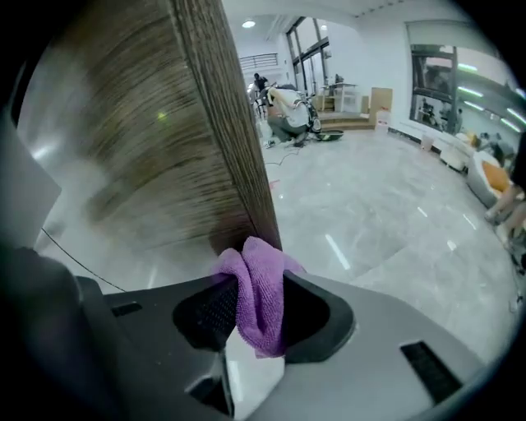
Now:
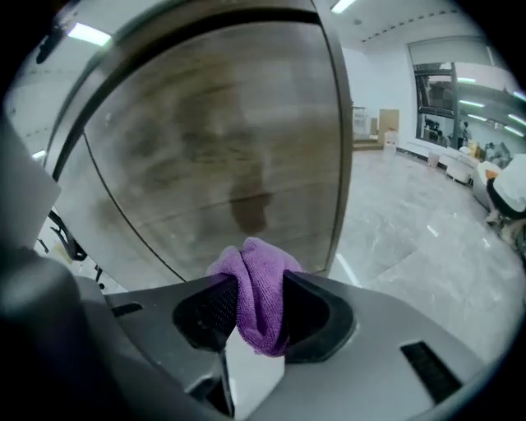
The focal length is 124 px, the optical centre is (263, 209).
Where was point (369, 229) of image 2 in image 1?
[353, 221]
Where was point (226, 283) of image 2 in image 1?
on the gripper
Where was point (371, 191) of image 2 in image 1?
[358, 175]
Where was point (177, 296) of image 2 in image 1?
on the gripper
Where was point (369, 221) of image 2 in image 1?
[353, 212]
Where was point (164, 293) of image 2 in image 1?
on the gripper
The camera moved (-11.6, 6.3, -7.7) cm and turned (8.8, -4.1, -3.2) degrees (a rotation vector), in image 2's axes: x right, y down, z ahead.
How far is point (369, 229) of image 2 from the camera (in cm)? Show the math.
In image 1: (353, 221)
Lens distortion: too large to triangulate
Estimated depth ≈ 60.7 cm
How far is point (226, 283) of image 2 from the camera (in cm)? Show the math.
In image 1: it moves with the camera, so can't triangulate
Estimated depth ≈ 7.2 cm
